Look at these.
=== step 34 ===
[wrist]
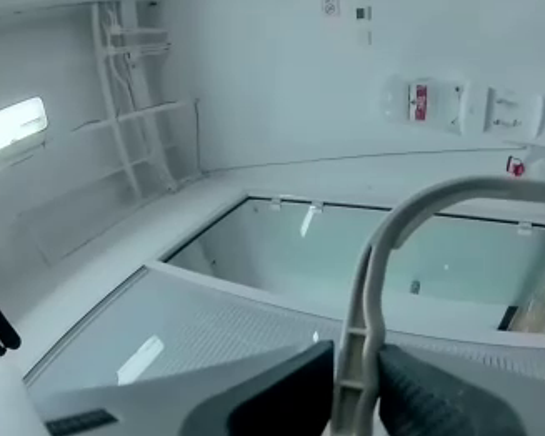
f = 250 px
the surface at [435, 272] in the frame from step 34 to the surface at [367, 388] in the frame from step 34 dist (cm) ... 190
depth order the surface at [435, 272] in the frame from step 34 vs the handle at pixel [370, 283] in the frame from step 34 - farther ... surface at [435, 272] in the frame from step 34
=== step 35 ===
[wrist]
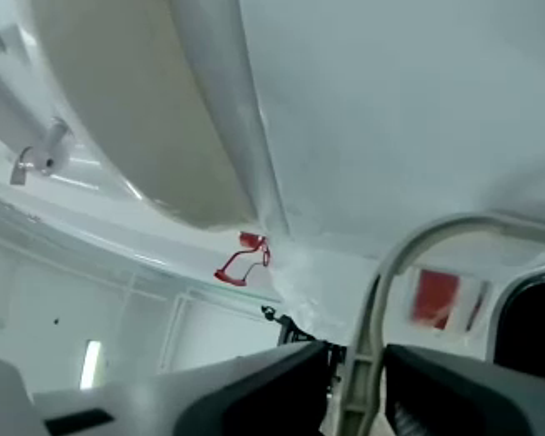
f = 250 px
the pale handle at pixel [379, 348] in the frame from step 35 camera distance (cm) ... 8
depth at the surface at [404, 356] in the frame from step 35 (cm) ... 7
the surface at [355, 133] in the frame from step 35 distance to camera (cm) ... 8
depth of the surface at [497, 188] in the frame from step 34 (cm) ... 8
